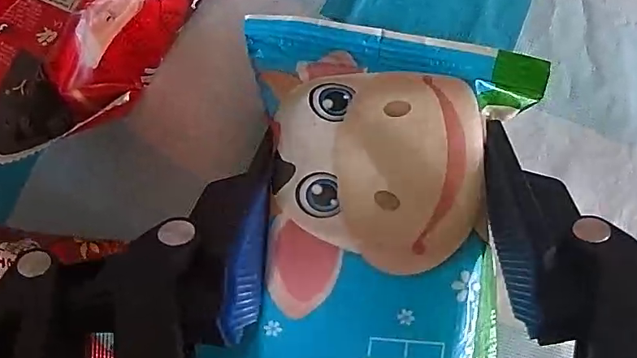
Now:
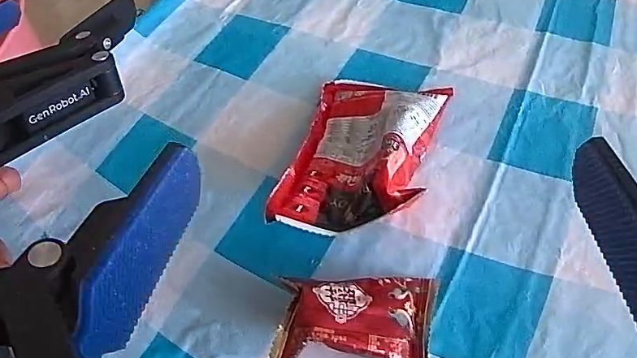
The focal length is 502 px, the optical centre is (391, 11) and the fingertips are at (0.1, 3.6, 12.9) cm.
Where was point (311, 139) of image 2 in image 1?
out of view
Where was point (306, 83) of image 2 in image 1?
out of view
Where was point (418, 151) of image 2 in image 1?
out of view
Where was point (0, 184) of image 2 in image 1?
out of view
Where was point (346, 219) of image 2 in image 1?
[20, 129]
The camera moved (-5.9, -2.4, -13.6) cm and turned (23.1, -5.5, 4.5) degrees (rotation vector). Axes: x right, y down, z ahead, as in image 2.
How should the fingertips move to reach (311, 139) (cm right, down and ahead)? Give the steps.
In image 1: out of view, so can't triangulate
Depth ≈ 27.2 cm
Right of the camera ≈ -4.4 cm
Down from the camera ≈ 7.2 cm
From the fingertips = (right, down, depth) − fingertips = (-4.4, 7.2, 27.2) − (0.1, 3.6, 12.9) = (-4.5, 3.6, 14.3) cm
Would the fingertips close on that exact spot? no
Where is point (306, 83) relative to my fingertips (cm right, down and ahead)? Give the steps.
In image 1: out of view, so can't triangulate
Depth ≈ 32.7 cm
Right of the camera = (x − centre x) × depth ÷ focal length = (306 − 391) × 32.7 ÷ 502 = -5.5 cm
Down from the camera = (y − centre y) × depth ÷ focal length = (83 − 11) × 32.7 ÷ 502 = 4.7 cm
From the fingertips = (right, down, depth) − fingertips = (-5.5, 4.7, 32.7) − (0.1, 3.6, 12.9) = (-5.6, 1.1, 19.8) cm
Would the fingertips close on that exact spot? no
